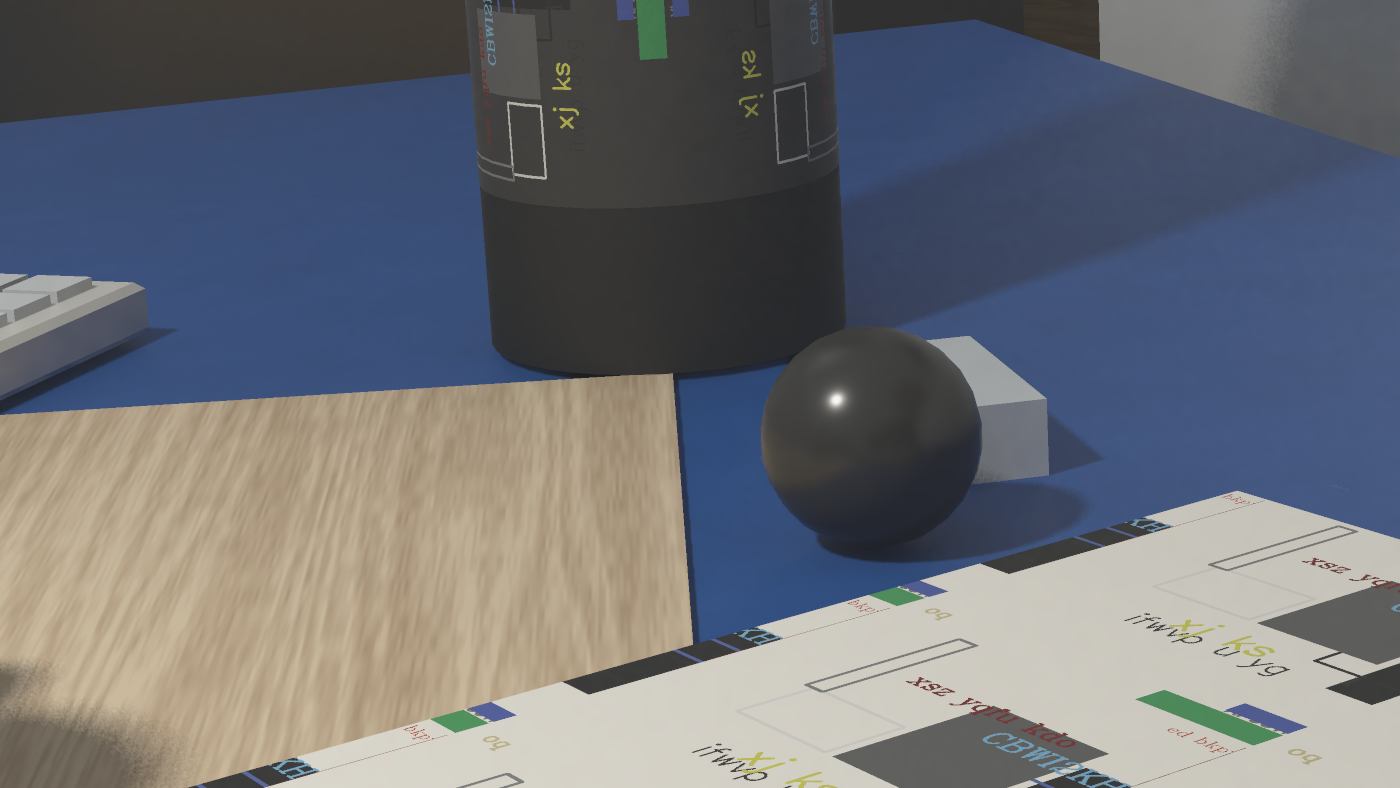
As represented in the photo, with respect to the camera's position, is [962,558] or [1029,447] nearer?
[962,558]

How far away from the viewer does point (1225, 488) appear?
0.640 metres

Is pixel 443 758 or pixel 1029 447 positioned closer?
pixel 443 758

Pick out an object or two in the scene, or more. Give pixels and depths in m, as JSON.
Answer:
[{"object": "ball", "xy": [871, 437], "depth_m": 0.592}]

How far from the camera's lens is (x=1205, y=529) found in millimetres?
515

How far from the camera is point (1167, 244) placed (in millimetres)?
855

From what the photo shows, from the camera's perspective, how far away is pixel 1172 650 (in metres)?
0.461

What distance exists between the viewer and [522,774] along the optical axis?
1.409 feet

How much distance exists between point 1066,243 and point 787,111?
146 millimetres

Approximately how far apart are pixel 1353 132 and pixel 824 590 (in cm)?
55.6

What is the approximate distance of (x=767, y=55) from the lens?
28.96 inches

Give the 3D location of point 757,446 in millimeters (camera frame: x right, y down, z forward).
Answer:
(12, 11, 689)

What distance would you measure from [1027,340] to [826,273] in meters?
0.051

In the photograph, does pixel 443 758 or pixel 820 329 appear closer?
pixel 443 758

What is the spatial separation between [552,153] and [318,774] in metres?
0.324

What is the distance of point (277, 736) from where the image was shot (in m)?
0.531

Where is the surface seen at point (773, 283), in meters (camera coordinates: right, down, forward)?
(0.017, -0.026, 0.749)

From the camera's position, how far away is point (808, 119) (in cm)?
74.9
